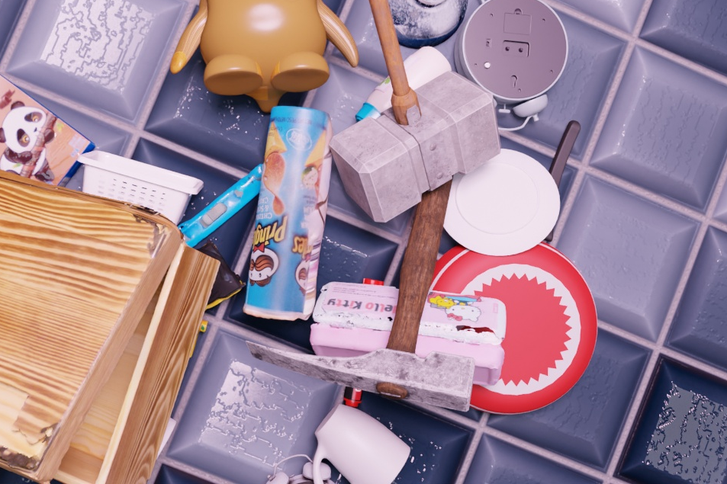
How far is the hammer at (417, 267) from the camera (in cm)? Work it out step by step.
Edge pixels: (449, 180), (449, 409)
Actual size across the view ≈ 24.3 cm
Size in the image = 409 − 180 = 229 px
Focal length ≈ 700 px
Depth = focal length × actual size ÷ size in the image = 700 × 24.3 ÷ 229 = 74.3 cm
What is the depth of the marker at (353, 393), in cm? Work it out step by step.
Edge pixels: (374, 278), (349, 406)
Actual size across the view ≈ 14.9 cm
Size in the image = √((374 − 349)² + (406 − 278)²) = 130 px
Depth = focal length × actual size ÷ size in the image = 700 × 14.9 ÷ 130 = 80.2 cm
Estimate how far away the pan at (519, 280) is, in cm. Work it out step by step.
Edge pixels: (576, 122), (479, 409)
Actual size across the view ≈ 34.9 cm
Size in the image = √((576 − 479)² + (409 − 122)²) = 303 px
Depth = focal length × actual size ÷ size in the image = 700 × 34.9 ÷ 303 = 80.6 cm
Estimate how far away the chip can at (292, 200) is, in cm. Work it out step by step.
Edge pixels: (303, 107), (276, 319)
Actual size across the view ≈ 23.7 cm
Size in the image = √((303 − 276)² + (319 − 107)²) = 214 px
Depth = focal length × actual size ÷ size in the image = 700 × 23.7 ÷ 214 = 77.5 cm
